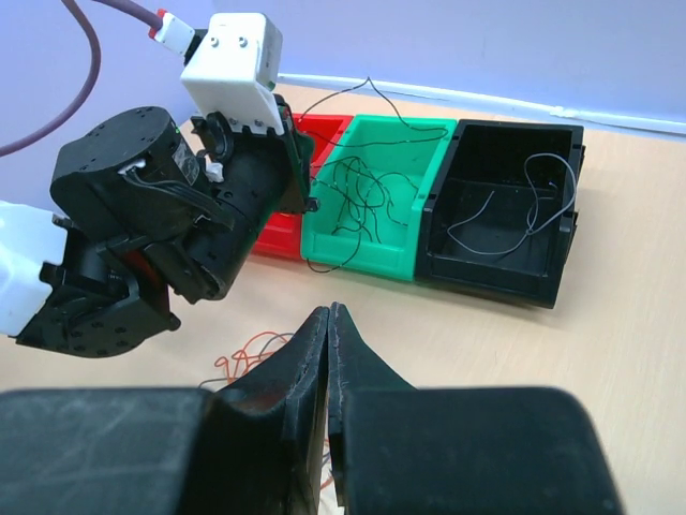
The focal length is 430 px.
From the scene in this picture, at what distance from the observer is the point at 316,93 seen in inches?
27.86

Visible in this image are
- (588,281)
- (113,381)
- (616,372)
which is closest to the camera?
(616,372)

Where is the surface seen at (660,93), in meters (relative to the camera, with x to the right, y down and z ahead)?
(0.364, -0.192, 0.483)

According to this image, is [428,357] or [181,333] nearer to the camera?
[428,357]

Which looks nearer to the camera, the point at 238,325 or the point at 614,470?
the point at 614,470

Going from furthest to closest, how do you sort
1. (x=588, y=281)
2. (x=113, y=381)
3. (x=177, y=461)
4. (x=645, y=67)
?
(x=645, y=67), (x=113, y=381), (x=588, y=281), (x=177, y=461)

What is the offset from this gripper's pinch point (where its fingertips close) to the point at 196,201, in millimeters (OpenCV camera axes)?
(-76, -51, 81)

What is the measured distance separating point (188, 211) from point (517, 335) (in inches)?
11.13

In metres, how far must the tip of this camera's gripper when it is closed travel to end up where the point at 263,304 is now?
0.31

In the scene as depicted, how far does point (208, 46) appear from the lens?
0.855ft

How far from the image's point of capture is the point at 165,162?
0.706 ft

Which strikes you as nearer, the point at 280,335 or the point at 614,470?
the point at 614,470

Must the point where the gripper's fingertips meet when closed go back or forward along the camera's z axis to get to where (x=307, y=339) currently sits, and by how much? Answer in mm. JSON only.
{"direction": "back", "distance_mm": 41}

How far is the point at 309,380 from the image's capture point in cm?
8.3

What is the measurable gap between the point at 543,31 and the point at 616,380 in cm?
41.1

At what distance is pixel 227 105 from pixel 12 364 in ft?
1.35

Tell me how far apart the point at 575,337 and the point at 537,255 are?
0.09 metres

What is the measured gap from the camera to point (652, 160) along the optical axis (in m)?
0.46

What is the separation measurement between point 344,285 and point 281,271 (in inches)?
3.06

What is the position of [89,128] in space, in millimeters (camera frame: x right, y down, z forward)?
(-409, -211, 670)

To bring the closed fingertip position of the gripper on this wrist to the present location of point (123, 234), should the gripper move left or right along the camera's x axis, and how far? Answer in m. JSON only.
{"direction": "left", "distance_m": 0.117}

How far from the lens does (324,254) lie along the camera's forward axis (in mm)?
427

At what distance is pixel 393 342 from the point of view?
1.256ft

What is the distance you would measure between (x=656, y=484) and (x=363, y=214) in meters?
0.35

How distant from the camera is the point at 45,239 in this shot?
0.773 feet

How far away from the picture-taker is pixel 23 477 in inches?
1.18

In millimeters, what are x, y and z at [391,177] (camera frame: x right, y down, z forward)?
(57, -102, 522)
